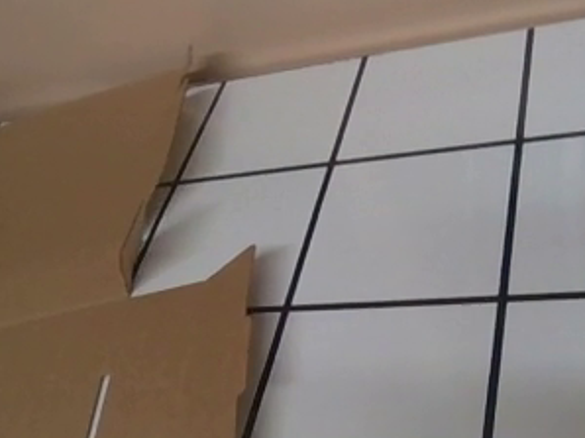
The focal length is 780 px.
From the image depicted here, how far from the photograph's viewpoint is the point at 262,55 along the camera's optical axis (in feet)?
1.792

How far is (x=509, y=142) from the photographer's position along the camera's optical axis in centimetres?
38.5

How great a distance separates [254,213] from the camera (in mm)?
421

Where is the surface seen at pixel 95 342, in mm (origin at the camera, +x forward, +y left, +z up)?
(392, 100, -63)

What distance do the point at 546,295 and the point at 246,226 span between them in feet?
0.547

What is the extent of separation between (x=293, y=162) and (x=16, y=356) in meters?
0.181

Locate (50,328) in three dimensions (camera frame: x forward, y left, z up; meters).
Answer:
(0.413, 0.129, -0.059)

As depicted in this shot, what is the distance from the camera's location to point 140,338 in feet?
1.252

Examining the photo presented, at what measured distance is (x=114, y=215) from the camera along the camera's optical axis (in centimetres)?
46.1

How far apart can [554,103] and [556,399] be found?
0.176 m

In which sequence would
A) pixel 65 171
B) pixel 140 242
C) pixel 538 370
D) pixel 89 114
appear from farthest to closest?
1. pixel 89 114
2. pixel 65 171
3. pixel 140 242
4. pixel 538 370

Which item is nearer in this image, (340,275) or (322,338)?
(322,338)

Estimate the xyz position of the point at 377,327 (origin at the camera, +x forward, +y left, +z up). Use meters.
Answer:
(0.331, -0.037, -0.047)

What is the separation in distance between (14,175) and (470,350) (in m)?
0.365

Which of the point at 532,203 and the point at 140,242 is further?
the point at 140,242

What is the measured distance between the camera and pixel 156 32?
0.563 metres

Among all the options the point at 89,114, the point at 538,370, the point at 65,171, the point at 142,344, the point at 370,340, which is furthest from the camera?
the point at 89,114

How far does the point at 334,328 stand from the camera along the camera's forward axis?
339 mm

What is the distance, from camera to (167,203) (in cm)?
45.6

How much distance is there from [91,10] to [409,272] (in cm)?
33.5

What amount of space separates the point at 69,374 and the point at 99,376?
0.75 inches

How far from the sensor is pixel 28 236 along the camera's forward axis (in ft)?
1.589

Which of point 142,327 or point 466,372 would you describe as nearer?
point 466,372
